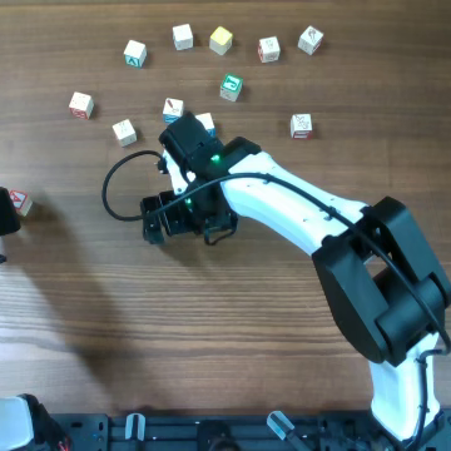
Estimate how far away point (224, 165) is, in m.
0.646
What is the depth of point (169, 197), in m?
0.819
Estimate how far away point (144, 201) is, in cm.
82.5
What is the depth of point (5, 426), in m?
0.618
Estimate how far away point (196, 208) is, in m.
0.778
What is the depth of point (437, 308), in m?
0.513
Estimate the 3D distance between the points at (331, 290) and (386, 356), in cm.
7.5
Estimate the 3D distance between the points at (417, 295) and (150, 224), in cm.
40.6
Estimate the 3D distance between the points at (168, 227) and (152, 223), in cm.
2.8
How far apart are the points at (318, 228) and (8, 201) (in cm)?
47.9
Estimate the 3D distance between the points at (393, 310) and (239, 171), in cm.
22.2
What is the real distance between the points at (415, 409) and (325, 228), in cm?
25.8
